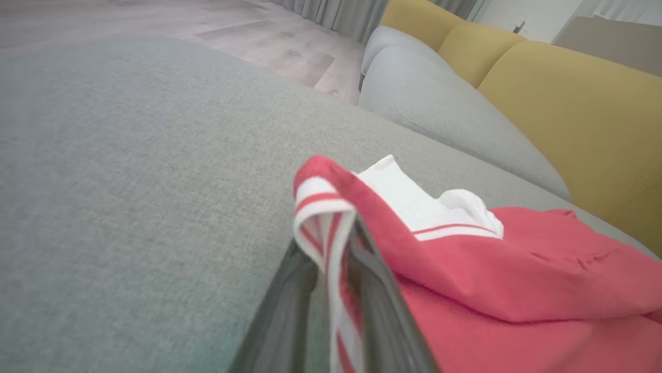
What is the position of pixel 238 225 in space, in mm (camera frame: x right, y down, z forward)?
(-54, 17, 148)

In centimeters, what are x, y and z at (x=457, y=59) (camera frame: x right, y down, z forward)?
(91.7, -100.2, 180.1)

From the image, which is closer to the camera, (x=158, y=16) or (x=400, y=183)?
(x=400, y=183)

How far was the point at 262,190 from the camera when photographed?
0.173 meters

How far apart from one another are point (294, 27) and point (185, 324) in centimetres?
290.2

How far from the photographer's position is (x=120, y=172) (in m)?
0.147

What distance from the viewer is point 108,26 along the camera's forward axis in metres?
1.086

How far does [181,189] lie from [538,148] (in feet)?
3.525

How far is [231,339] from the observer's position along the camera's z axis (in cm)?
11.0

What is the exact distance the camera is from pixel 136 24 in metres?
1.204

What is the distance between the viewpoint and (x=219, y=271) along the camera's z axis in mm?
128

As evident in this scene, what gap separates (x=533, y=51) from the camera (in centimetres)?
108.9

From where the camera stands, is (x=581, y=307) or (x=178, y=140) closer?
(x=581, y=307)

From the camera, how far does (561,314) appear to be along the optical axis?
132mm

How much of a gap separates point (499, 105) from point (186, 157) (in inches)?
54.43

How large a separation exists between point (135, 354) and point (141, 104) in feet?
0.612

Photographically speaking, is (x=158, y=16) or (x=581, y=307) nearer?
(x=581, y=307)

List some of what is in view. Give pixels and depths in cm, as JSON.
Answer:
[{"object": "garment", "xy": [517, 290], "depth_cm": 13.4}]
